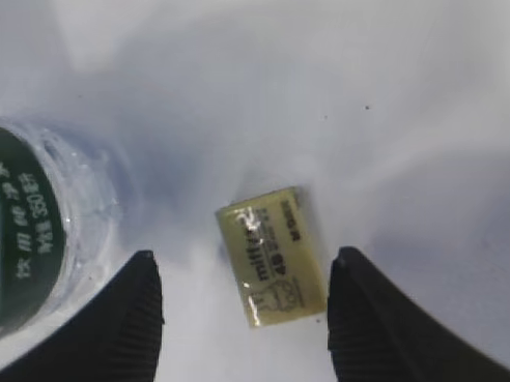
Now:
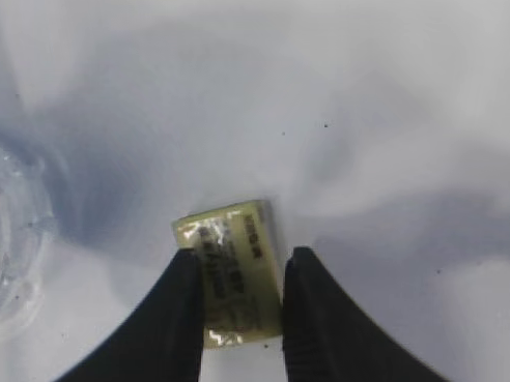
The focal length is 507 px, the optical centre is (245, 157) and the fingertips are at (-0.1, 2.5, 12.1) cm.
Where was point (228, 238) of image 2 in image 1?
[267, 224]
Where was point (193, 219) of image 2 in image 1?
[234, 208]
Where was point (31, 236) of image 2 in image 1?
[99, 222]
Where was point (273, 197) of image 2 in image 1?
[310, 182]
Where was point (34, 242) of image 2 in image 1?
[102, 228]
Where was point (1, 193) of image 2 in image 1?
[70, 184]
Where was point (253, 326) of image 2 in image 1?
[297, 305]
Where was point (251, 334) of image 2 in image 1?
[295, 312]
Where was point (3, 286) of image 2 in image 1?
[77, 268]
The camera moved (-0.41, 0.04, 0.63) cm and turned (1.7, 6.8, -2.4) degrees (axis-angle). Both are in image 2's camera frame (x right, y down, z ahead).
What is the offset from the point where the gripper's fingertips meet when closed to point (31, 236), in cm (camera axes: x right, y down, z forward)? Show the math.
Match in image 1: (99, 222)
Lens distortion: small
With the camera's turn undone = (99, 222) rotated by (-1.7, -6.8, 2.4) degrees = (27, 233)
Shift in x = 27 − 31 = -4 px, too small to triangulate
Estimated depth ≈ 13.2 cm
Right of the camera = (x − centre x) × depth ÷ focal length = (31 − 245) × 13.2 ÷ 507 = -5.6 cm
Down from the camera = (y − centre y) × depth ÷ focal length = (236 − 157) × 13.2 ÷ 507 = 2.1 cm
From the fingertips = (right, down, depth) − fingertips = (-5.6, 2.1, 13.2) − (-0.1, 2.5, 12.1) = (-5.5, -0.4, 1.1) cm
Between the fingers? no
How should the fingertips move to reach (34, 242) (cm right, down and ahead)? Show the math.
Match in image 1: (102, 228)
Lens distortion: small
With the camera's turn undone = (102, 228) rotated by (-1.7, -6.8, 2.4) degrees = (30, 239)
Shift in x = 30 − 34 = -4 px, too small to triangulate
Estimated depth ≈ 13.5 cm
Right of the camera = (x − centre x) × depth ÷ focal length = (34 − 245) × 13.5 ÷ 507 = -5.6 cm
Down from the camera = (y − centre y) × depth ÷ focal length = (242 − 157) × 13.5 ÷ 507 = 2.3 cm
From the fingertips = (right, down, depth) − fingertips = (-5.6, 2.3, 13.5) − (-0.1, 2.5, 12.1) = (-5.5, -0.2, 1.4) cm
Between the fingers? no
